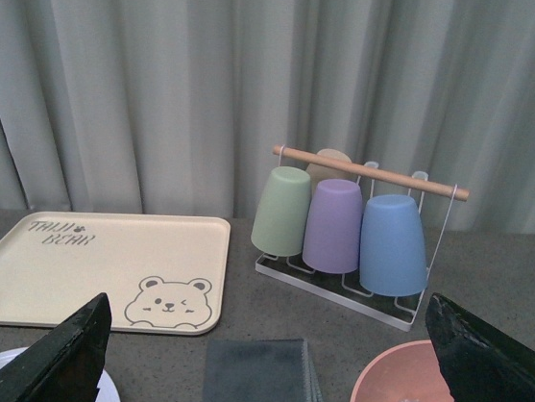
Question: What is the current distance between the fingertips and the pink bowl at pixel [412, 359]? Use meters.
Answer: approximately 0.311 meters

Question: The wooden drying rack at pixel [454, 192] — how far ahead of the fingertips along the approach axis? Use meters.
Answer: approximately 0.314 meters

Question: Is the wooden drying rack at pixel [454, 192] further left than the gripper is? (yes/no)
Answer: no

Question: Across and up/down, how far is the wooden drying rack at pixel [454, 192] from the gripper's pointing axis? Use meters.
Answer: 0.247 meters right, 0.123 meters down

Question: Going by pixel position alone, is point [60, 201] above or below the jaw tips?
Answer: above

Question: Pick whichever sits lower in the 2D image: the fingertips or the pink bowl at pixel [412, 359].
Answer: the pink bowl at pixel [412, 359]

